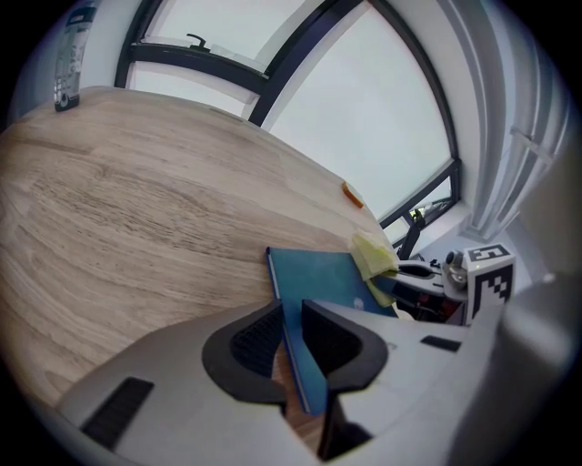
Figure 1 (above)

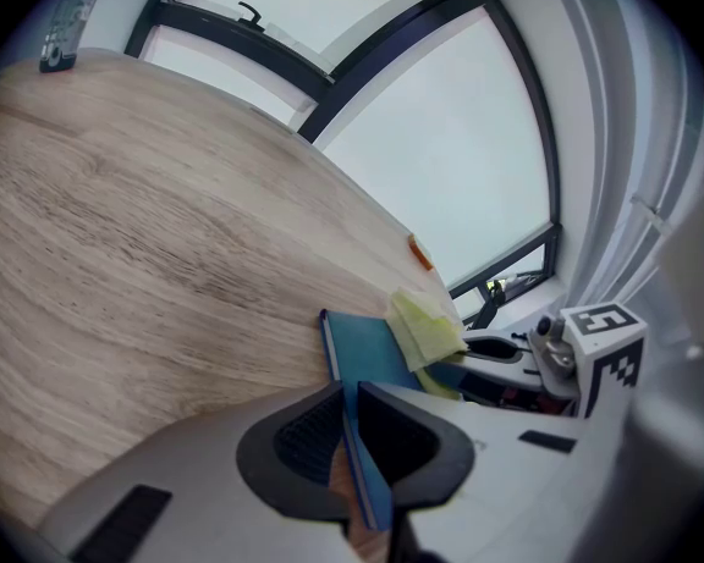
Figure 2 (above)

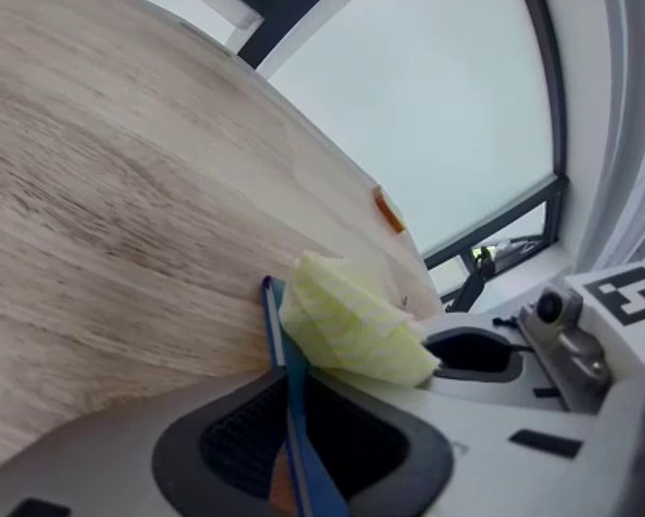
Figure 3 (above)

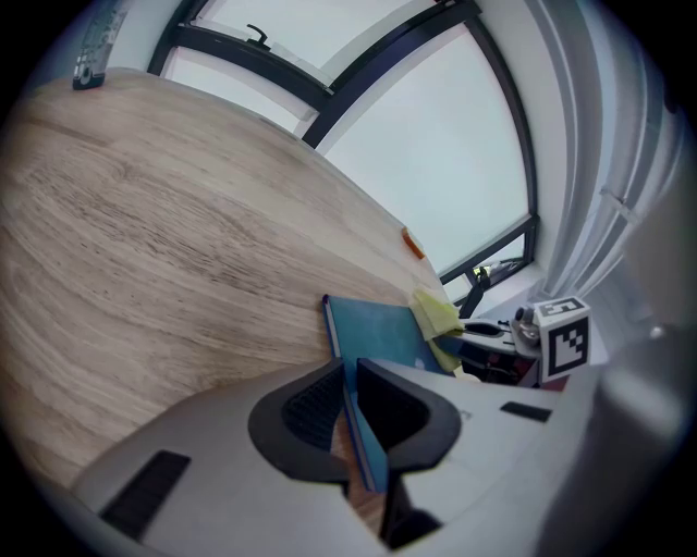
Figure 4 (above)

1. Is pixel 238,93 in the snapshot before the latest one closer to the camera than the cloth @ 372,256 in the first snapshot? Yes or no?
no
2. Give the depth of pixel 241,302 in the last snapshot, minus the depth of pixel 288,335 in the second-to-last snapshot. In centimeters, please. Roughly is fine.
-3 cm
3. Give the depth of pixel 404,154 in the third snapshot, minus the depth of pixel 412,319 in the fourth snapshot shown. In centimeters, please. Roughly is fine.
82 cm
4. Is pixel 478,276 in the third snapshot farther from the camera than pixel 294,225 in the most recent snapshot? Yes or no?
yes
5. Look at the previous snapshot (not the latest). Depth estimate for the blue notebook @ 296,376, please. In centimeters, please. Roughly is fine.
12 cm
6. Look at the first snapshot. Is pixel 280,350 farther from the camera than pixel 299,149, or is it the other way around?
pixel 299,149
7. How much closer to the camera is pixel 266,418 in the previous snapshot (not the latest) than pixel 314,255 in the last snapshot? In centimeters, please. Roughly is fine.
7 cm
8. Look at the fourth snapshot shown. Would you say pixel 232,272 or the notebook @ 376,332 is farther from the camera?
the notebook @ 376,332
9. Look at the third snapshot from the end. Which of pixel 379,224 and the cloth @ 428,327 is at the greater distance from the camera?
pixel 379,224
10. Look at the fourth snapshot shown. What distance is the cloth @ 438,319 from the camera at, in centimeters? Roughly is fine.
19 cm
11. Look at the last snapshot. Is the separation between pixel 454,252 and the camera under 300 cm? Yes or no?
yes
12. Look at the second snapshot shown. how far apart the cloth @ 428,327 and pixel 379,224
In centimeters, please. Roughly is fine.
31 cm
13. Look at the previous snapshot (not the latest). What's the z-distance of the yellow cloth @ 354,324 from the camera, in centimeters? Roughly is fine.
10 cm
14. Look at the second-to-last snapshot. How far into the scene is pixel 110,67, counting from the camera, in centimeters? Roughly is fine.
11 cm
